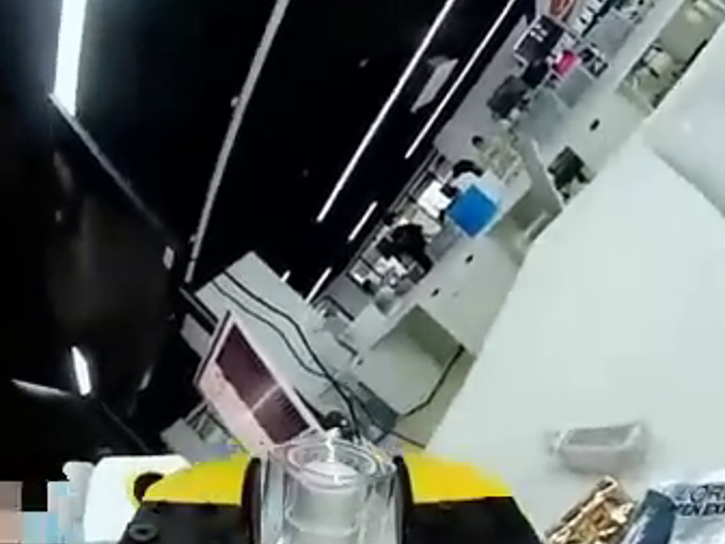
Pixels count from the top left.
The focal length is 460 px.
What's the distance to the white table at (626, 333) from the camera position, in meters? 0.401 m
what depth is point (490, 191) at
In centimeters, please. 314.2 cm
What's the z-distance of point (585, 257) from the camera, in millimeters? 685 mm
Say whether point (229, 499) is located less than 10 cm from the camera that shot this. yes
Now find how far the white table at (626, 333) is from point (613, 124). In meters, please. 2.014 m
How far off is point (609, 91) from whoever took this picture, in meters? 1.974 m
